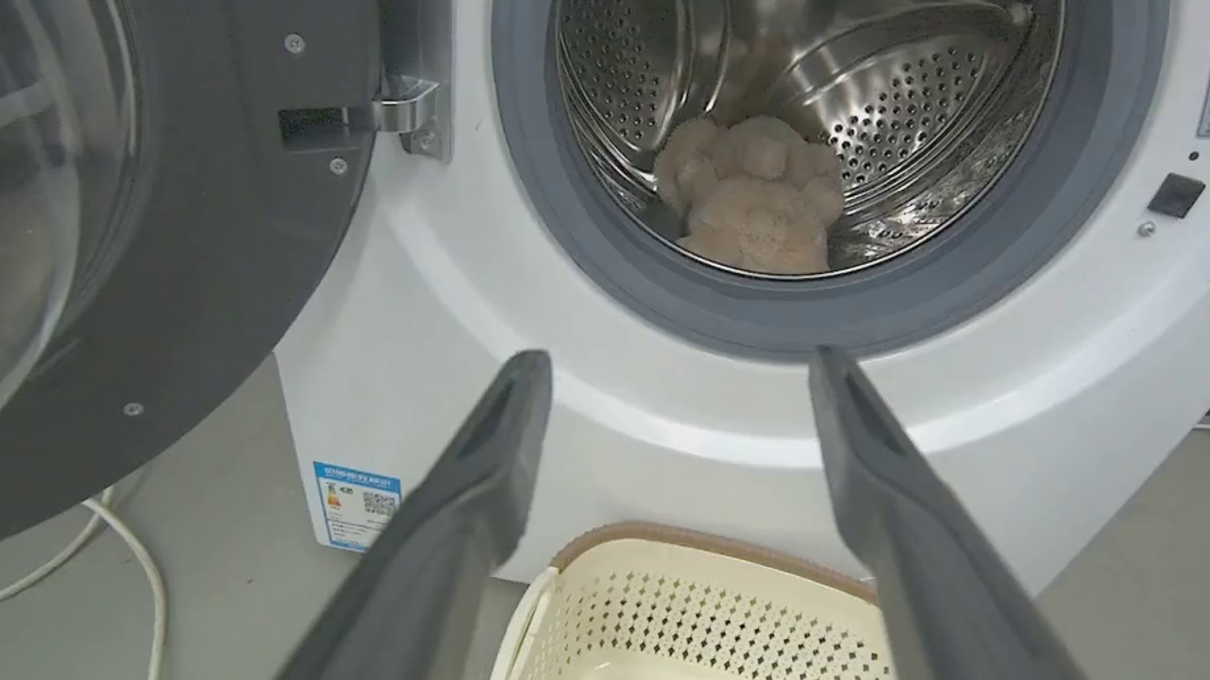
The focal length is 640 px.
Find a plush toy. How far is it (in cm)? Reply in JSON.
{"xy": [751, 182], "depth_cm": 61.4}
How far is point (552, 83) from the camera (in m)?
0.347
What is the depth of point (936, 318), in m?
0.402
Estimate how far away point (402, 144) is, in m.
0.360
